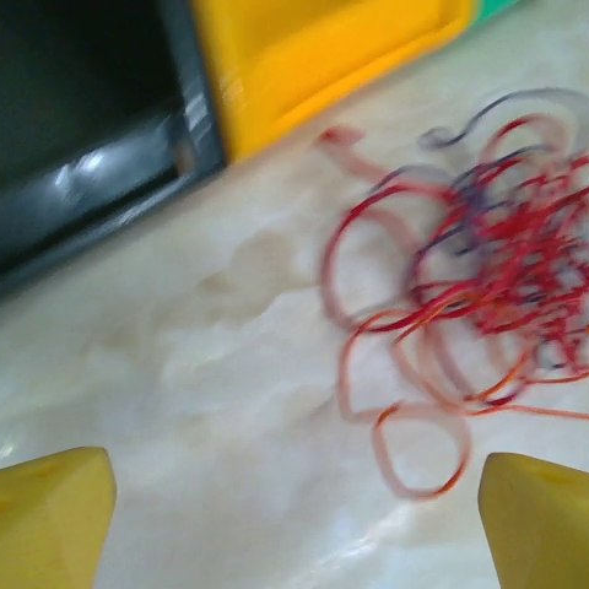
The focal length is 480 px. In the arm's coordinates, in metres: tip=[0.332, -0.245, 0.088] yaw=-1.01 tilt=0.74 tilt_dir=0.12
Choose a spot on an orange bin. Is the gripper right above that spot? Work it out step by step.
Orange bin: at (313, 63)
Going straight down, the gripper lands at: (213, 440)
Offset right in the image ~ 0.018 m
Offset up in the image ~ 0.119 m
Image right, in the arm's axes = (cos(yaw), sin(yaw)) = (cos(-1.01), sin(-1.01)) = (0.532, -0.847)
Image up, in the arm's axes = (-sin(yaw), cos(yaw)) = (0.847, 0.532)
Move = offset right * image right + offset up * image up = 0.018 * (0.532, -0.847) + 0.119 * (0.847, 0.532) = (0.110, 0.048) m
New position = tip + move = (0.332, -0.245) + (0.110, 0.048) = (0.442, -0.197) m
Distance to move = sqrt(0.110**2 + 0.048**2) = 0.120 m
Lined up (within 0.02 m)? 0.120 >= 0.02, so no
